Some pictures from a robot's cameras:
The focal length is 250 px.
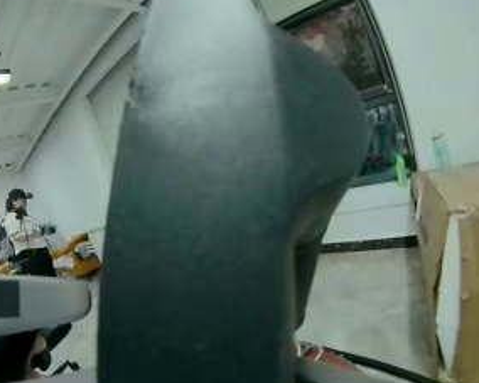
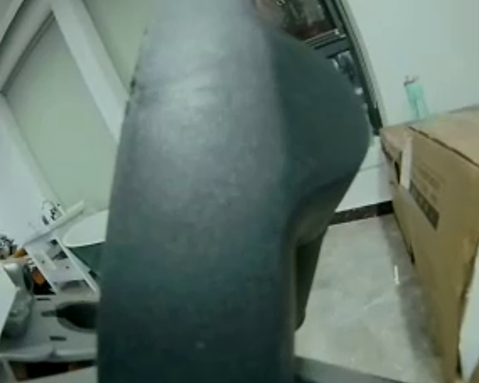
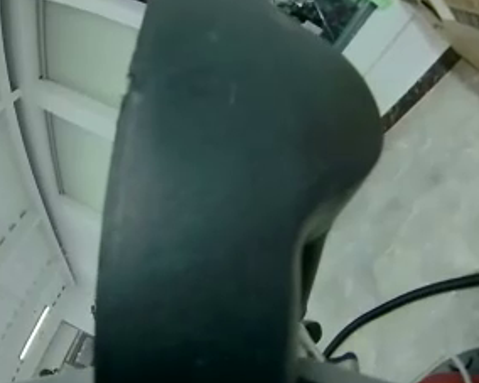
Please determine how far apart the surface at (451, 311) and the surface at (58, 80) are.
285 cm
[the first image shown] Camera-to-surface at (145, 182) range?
6 cm
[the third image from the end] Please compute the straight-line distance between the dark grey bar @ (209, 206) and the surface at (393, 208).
191 cm
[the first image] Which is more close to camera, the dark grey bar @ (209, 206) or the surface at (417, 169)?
the dark grey bar @ (209, 206)
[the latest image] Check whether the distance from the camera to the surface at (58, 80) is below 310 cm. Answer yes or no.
yes
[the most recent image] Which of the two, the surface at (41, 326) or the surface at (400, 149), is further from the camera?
the surface at (41, 326)
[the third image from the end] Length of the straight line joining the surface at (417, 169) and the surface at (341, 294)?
106 cm
